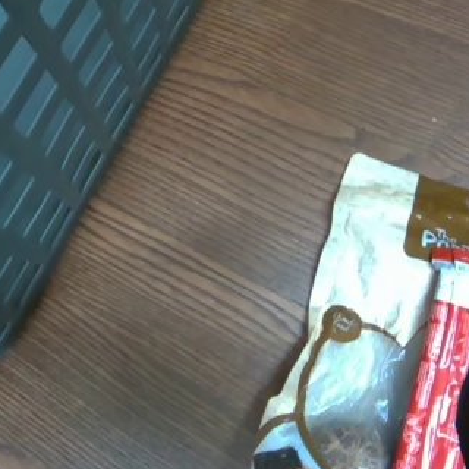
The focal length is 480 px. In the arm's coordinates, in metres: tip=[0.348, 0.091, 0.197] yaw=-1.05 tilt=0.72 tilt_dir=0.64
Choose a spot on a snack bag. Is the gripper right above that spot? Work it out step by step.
Snack bag: pixel (406, 214)
Going straight down, the gripper lands at: (227, 363)
Offset right in the image: about 0.110 m
Offset up in the image: about 0.090 m
Image right, in the arm's axes = (cos(yaw), sin(yaw)) = (cos(-1.05), sin(-1.05)) = (0.498, -0.867)
Image up, in the arm's axes = (-sin(yaw), cos(yaw)) = (0.867, 0.498)
Move = offset right * image right + offset up * image up = 0.110 * (0.498, -0.867) + 0.090 * (0.867, 0.498) = (0.133, -0.051) m
Target = tip + move = (0.348, 0.091) + (0.133, -0.051) = (0.481, 0.040) m
Distance to move = sqrt(0.133^2 + (-0.051)^2) = 0.142 m
Lined up (within 0.02 m)? 0.142 >= 0.02, so no
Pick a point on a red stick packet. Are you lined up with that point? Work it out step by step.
Red stick packet: pixel (428, 459)
Going straight down, the gripper lands at: (227, 363)
Offset right in the image: about 0.100 m
Offset up in the image: about -0.042 m
Image right, in the arm's axes = (cos(yaw), sin(yaw)) = (cos(-1.05), sin(-1.05)) = (0.498, -0.867)
Image up, in the arm's axes = (-sin(yaw), cos(yaw)) = (0.867, 0.498)
Move = offset right * image right + offset up * image up = 0.100 * (0.498, -0.867) + (-0.042) * (0.867, 0.498) = (0.013, -0.108) m
Target = tip + move = (0.348, 0.091) + (0.013, -0.108) = (0.361, -0.017) m
Distance to move = sqrt(0.013^2 + (-0.108)^2) = 0.109 m
Lined up (within 0.02 m)? 0.109 >= 0.02, so no
